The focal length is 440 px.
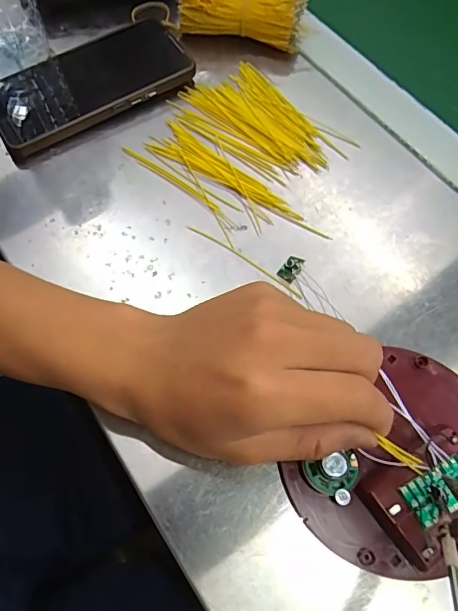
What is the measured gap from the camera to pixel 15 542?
34.0 centimetres

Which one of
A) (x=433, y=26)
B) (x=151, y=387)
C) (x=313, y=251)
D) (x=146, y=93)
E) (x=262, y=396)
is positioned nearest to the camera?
(x=262, y=396)

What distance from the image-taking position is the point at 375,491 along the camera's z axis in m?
0.223

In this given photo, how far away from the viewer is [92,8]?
1.331ft

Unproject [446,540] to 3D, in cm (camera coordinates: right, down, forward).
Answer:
(9.4, 10.3, 19.4)

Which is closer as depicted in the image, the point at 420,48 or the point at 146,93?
the point at 146,93

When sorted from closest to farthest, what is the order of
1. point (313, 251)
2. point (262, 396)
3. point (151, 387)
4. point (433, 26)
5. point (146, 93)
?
point (262, 396)
point (151, 387)
point (313, 251)
point (146, 93)
point (433, 26)

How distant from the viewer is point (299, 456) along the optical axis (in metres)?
0.207

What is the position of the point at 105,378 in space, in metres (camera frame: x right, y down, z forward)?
(-0.062, 0.036, 0.209)

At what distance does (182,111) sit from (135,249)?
0.438ft

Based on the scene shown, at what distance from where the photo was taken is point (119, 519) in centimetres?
37.9

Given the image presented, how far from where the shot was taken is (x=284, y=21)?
1.204ft

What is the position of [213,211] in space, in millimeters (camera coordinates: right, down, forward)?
(-13, -67, 316)

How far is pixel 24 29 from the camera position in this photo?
36.6 cm

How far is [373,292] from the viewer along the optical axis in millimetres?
295

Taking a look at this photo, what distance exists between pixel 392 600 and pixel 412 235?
0.964ft

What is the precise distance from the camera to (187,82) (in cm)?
36.4

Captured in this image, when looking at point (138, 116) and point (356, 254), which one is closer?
point (356, 254)

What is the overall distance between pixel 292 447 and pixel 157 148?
0.248 metres

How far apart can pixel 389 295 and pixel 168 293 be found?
0.144 metres

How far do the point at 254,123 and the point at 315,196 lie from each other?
0.078m

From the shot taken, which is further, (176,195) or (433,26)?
(433,26)

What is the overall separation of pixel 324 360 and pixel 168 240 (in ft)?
0.525
